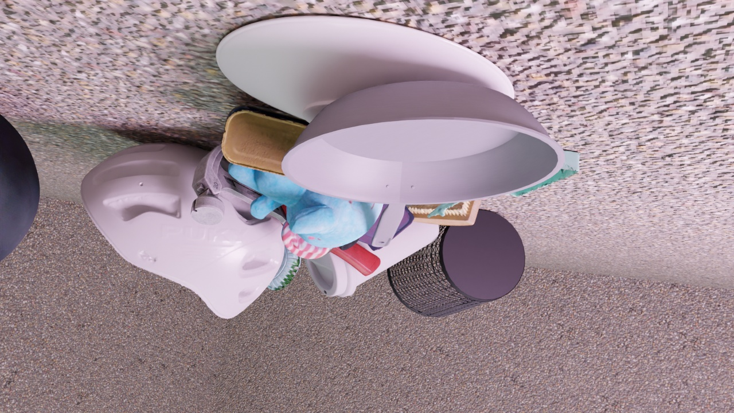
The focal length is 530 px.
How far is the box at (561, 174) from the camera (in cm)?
59.5
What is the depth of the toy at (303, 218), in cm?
58.9
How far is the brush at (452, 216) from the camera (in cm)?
83.0
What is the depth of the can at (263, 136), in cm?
49.5
